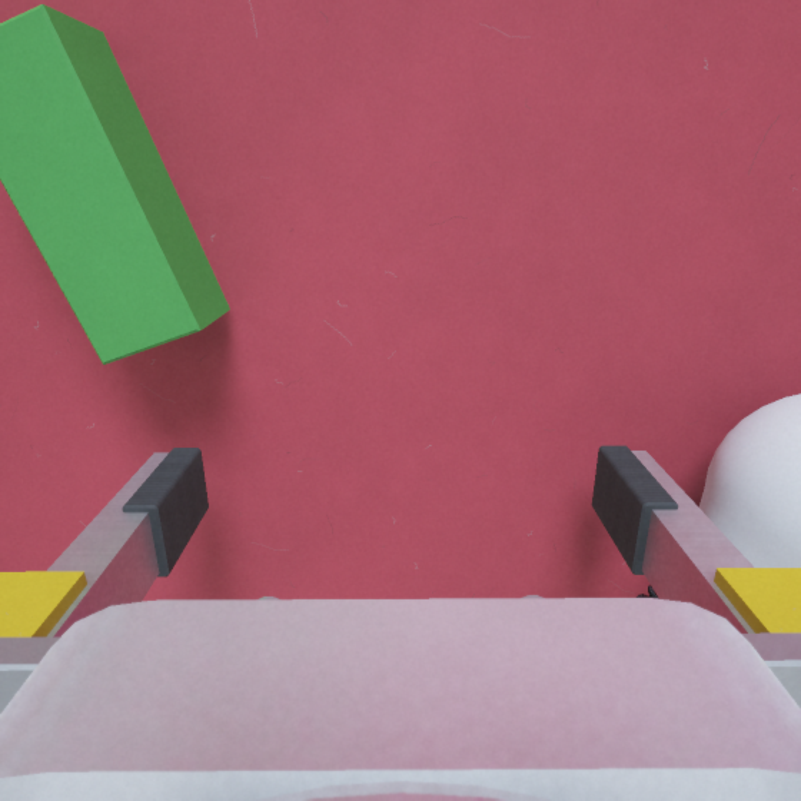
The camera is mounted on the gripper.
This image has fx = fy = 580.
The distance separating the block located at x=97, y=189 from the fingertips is 3.7 in.
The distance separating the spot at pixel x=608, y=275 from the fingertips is 2.9 in.
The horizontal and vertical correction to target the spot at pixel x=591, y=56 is 1.7 in to the right and 3.9 in up.
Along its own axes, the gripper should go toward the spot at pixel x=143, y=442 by 2.9 in to the left and 0.1 in up.
